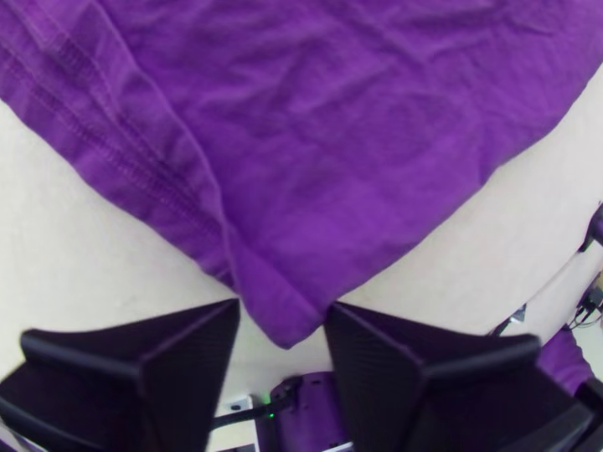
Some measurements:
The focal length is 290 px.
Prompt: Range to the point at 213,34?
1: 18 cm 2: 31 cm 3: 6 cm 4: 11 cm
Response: 3

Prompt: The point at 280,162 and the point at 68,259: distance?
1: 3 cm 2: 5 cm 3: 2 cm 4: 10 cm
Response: 4

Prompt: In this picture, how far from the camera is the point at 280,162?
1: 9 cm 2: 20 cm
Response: 1

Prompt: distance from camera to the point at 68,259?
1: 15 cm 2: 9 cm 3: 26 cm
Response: 2

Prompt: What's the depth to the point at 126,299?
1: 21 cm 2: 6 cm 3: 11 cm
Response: 3

